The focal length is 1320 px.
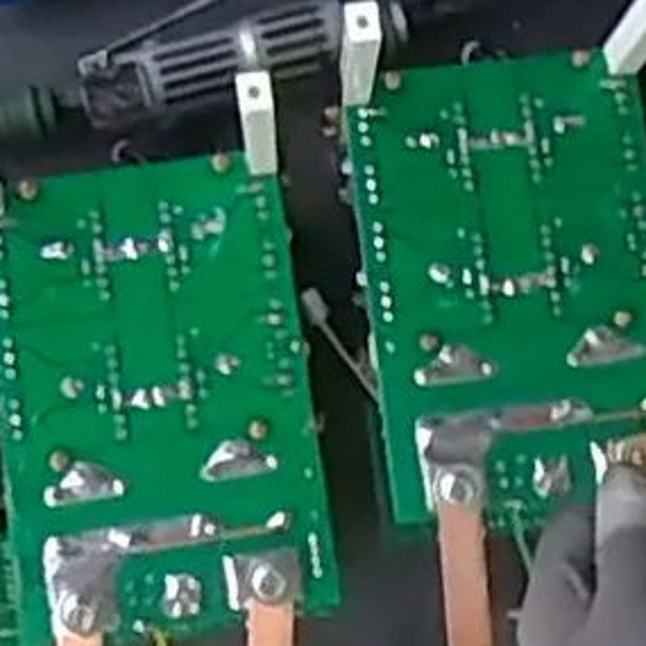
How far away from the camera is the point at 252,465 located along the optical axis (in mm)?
475

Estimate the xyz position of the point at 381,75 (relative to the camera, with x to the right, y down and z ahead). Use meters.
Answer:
(0.022, -0.093, 0.487)

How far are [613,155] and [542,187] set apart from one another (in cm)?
2.9

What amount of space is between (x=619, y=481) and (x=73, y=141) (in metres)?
0.287

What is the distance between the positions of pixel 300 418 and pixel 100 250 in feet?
0.312

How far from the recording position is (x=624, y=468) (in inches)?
18.46

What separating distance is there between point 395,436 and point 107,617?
0.388 ft

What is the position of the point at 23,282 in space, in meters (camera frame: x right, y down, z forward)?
(-0.109, -0.015, 0.481)

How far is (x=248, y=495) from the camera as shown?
47.4 centimetres

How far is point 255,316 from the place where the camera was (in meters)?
0.481

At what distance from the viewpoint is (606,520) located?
1.485ft

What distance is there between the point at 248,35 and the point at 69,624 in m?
0.267

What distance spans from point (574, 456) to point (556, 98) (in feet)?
0.433

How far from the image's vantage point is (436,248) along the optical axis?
484mm

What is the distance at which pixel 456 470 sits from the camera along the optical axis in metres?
0.469

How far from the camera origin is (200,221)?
485 mm

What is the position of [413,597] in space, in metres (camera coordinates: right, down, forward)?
(0.041, 0.123, 0.609)

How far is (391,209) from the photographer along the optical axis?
485mm
